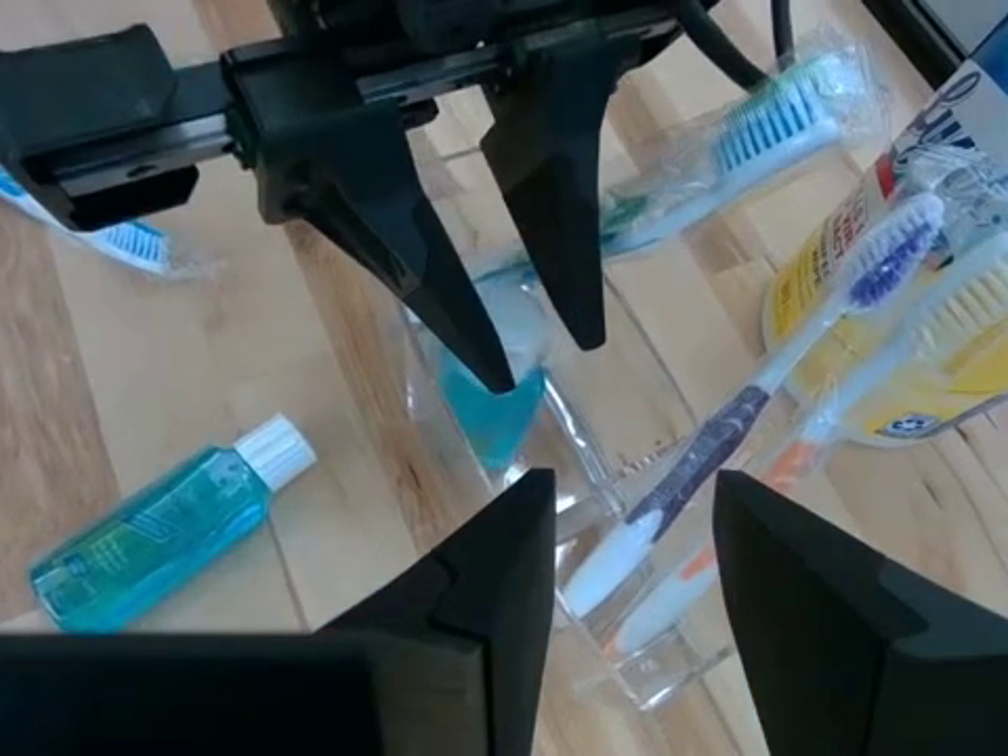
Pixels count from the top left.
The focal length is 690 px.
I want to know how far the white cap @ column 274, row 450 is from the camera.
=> Approximately 9.5in
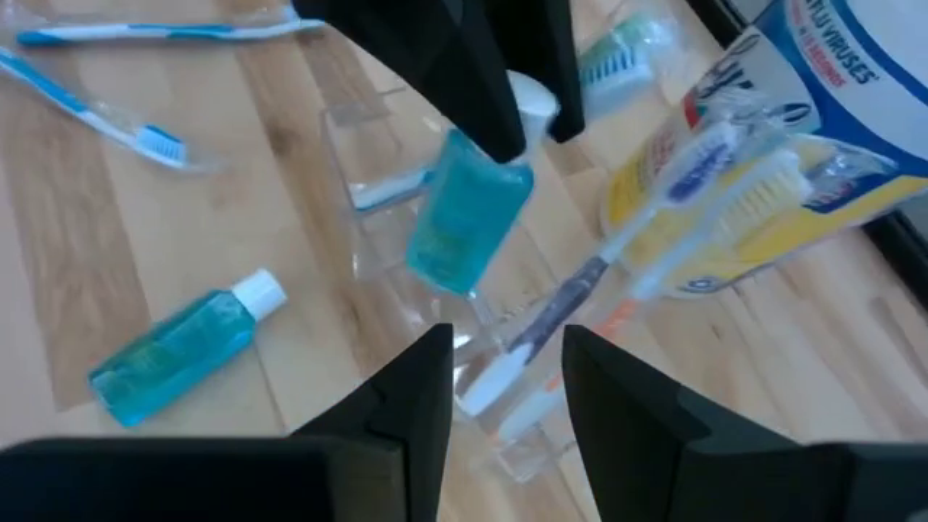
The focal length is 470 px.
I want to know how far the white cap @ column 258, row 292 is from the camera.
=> Approximately 9.4in
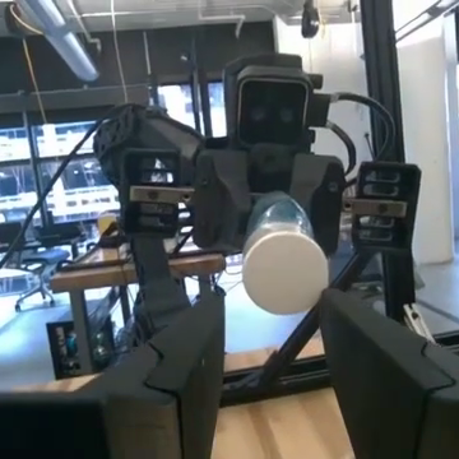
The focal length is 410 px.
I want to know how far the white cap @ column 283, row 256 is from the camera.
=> Approximately 4.4in
